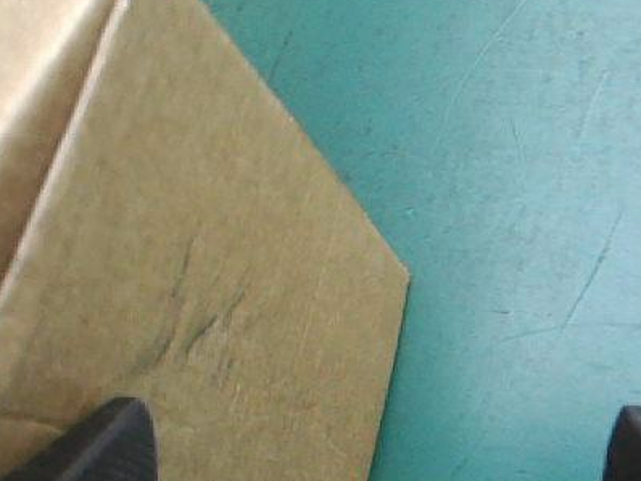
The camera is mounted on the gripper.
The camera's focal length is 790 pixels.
### At what distance from the camera does the spot at (x=68, y=197) appear? Report lengths in mm. Just the number.
109

### Based on this photo, what's the distance between the spot at (x=590, y=420) and the spot at (x=339, y=163)? Report lengths in mm. Just the number.
128

### whats closer to the camera the spot at (x=590, y=420) or the spot at (x=147, y=15)
spot at (x=147, y=15)

### Estimate depth: the spot at (x=501, y=145). Report lengths in mm. Just the number.
282

### Let me check the distance from the spot at (x=619, y=311) to the spot at (x=501, y=145). Report lengths in mm. Just the number.
71

